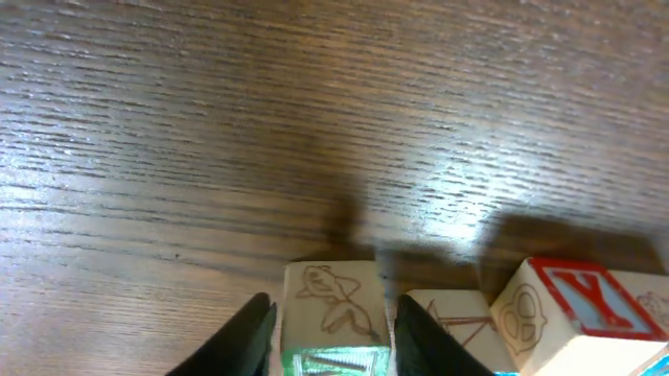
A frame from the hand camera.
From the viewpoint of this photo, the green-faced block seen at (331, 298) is 9.6 centimetres away.
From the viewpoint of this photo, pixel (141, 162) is 8.9 centimetres away.
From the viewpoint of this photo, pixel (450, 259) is 11.4 centimetres away.
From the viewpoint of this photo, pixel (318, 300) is 9.5 centimetres away.
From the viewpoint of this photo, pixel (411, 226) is 10.5 centimetres away.
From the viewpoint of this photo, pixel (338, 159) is 9.1 centimetres away.
